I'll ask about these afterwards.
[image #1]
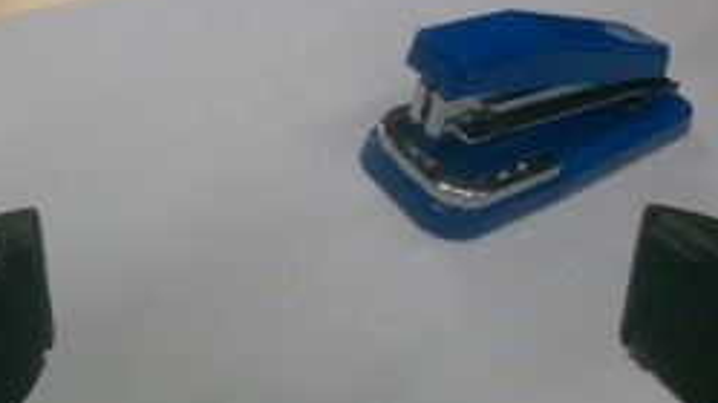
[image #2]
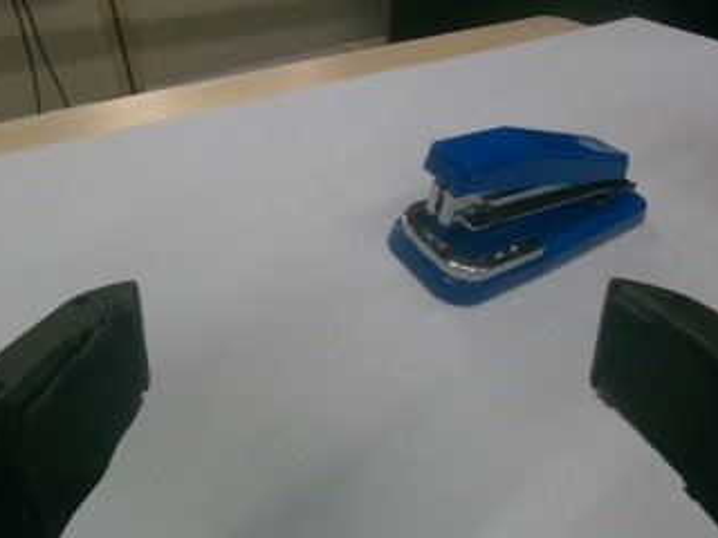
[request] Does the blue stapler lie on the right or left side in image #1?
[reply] right
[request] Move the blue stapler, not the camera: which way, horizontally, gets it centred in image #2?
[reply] left
